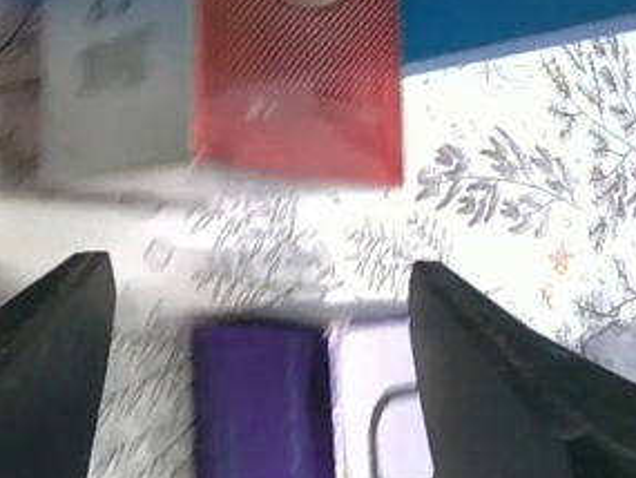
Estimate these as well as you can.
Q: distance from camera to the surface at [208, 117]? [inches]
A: 5.2
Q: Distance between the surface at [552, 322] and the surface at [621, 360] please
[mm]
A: 31
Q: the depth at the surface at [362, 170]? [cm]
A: 15.6
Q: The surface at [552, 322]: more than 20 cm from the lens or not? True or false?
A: true
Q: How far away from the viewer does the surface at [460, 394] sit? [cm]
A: 11.5
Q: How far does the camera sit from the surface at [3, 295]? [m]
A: 0.161
